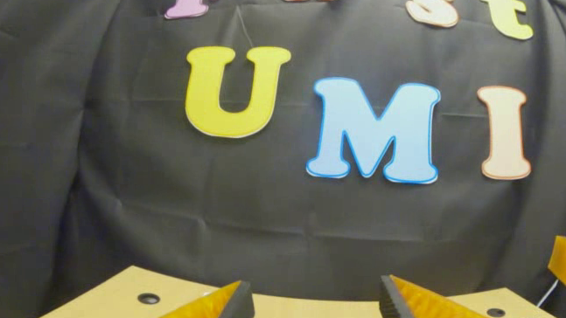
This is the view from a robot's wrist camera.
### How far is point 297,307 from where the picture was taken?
Approximately 68.2 cm

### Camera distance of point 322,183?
Approximately 85.6 cm

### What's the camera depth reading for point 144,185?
Approximately 91.7 cm

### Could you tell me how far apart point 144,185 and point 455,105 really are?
Approximately 113.1 cm

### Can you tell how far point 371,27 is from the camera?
Approximately 88.4 cm

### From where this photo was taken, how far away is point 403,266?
Approximately 80.1 cm

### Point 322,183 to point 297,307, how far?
Approximately 43.2 cm

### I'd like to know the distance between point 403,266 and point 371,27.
Approximately 96.6 cm

